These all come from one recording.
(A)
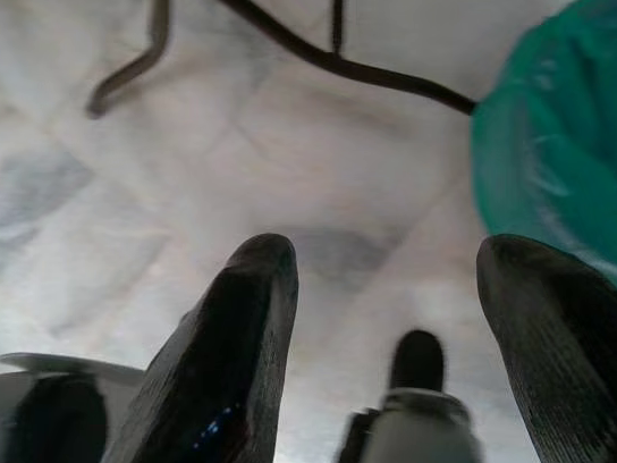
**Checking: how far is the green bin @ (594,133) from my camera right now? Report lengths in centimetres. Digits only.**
38.0

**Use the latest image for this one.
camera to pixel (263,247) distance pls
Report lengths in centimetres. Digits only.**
9.0

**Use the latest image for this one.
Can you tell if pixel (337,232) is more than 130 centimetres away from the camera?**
no

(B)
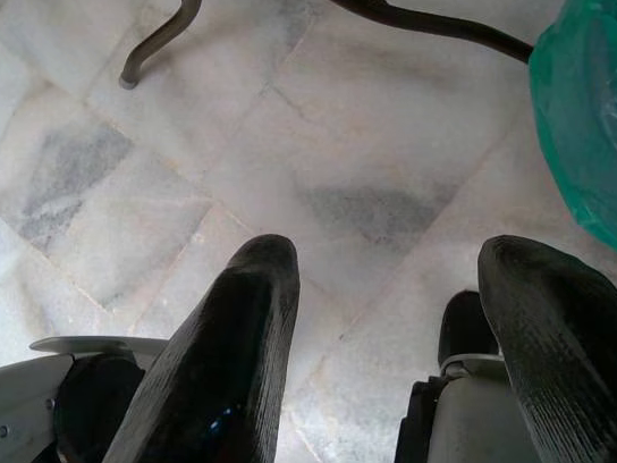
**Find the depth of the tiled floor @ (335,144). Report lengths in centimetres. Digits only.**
65.3

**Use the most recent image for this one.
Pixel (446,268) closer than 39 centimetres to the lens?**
no

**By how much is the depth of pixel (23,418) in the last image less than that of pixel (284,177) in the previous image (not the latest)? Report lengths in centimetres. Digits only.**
40.7

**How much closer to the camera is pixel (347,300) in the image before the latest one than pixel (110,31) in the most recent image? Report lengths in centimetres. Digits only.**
15.3

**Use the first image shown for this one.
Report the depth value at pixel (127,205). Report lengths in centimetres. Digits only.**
74.4

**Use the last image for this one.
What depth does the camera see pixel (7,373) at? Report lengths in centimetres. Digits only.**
28.3

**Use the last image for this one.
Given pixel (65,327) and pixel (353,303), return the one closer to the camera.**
pixel (353,303)

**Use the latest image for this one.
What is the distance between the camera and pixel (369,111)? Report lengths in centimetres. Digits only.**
64.2

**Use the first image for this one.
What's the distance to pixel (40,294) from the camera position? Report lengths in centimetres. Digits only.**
75.2

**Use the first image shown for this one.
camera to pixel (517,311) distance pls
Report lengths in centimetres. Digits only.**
8.0

